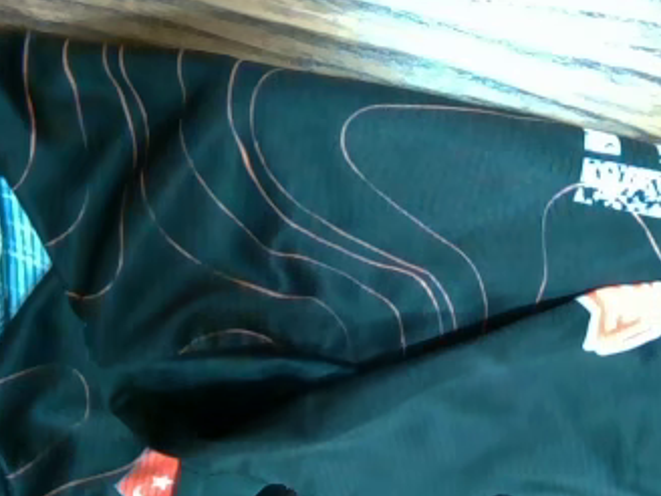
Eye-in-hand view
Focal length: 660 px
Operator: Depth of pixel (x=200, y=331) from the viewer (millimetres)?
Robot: Around 173 mm.
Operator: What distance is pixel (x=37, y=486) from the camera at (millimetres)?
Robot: Around 195 mm.
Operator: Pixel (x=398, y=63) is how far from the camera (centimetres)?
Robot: Around 16.5 cm.
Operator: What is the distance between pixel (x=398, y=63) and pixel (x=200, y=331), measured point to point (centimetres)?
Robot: Around 8.5 cm.
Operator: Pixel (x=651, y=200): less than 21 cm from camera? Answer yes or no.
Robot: Yes.
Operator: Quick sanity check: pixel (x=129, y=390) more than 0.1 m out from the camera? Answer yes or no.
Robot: Yes.
